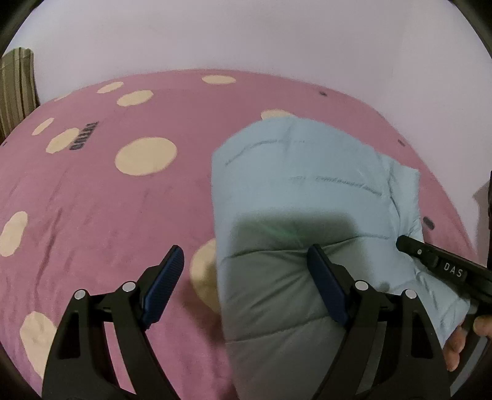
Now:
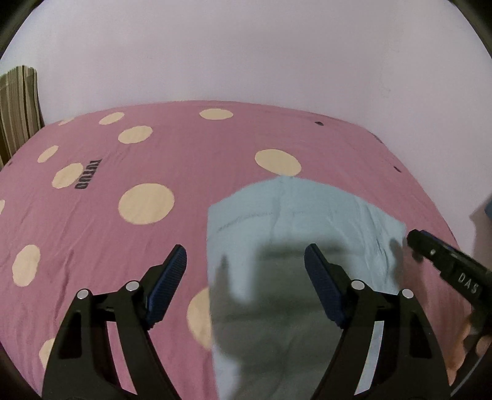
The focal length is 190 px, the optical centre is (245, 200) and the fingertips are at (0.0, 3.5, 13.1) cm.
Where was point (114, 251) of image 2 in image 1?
[107, 206]
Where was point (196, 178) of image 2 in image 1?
[199, 131]
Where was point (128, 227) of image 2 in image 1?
[125, 179]
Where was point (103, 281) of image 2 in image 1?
[92, 238]
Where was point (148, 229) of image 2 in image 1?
[147, 180]
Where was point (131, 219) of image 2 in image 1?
[128, 171]
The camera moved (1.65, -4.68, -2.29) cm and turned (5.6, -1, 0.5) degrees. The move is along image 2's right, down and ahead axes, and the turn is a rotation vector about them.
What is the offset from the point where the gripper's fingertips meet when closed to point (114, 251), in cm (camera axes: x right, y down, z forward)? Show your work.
Same point in image 1: (107, 206)
Lens distortion: too large to triangulate
Depth: about 22.0 cm
Right of the camera: about -19.1 cm
Down from the camera: about 7.5 cm
Offset = (right, down, depth) - fingertips = (-19.1, 7.5, 22.0) - (0.0, 3.5, 13.1) = (-19.1, 4.0, 8.9) cm
If I closed now, would that point be between the fingertips? no
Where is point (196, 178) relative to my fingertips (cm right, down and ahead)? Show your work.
Same point in image 1: (199, 131)
Lens distortion: too large to triangulate
Depth: about 34.8 cm
Right of the camera: about -9.4 cm
Down from the camera: about -4.2 cm
Offset = (right, down, depth) - fingertips = (-9.4, -4.2, 34.8) - (0.0, 3.5, 13.1) = (-9.4, -7.7, 21.7) cm
If I closed now, would that point be between the fingertips? no
